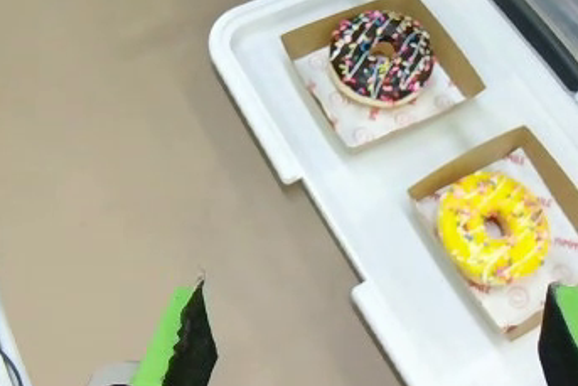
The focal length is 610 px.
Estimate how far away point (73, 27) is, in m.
0.551
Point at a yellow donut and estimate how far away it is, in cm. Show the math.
Position in the image: (484, 198)
Endpoints: (471, 176), (515, 278)
Span in pixels = sqrt((515 - 471)^2 + (278 - 176)^2) = 111 px
Physical span: about 8.7 cm
Depth = focal length * physical span / span in pixels = 610 * 8.7 / 111 = 47.8 cm
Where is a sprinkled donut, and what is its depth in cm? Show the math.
Position in the image: (379, 49)
Endpoints: (331, 58), (433, 58)
Span in pixels = 433 - 331 = 102 px
Physical span: about 9.0 cm
Depth = focal length * physical span / span in pixels = 610 * 9.0 / 102 = 53.8 cm
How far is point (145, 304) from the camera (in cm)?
43.4
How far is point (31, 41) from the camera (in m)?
0.538
